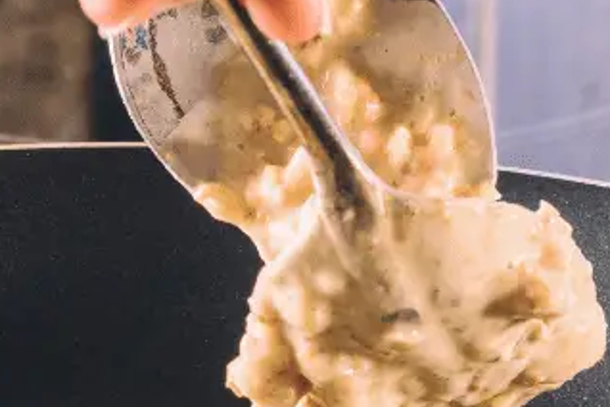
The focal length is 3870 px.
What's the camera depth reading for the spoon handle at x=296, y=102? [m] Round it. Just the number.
0.59
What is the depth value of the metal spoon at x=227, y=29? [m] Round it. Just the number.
0.63
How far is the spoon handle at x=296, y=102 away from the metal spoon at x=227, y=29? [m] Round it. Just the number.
0.04
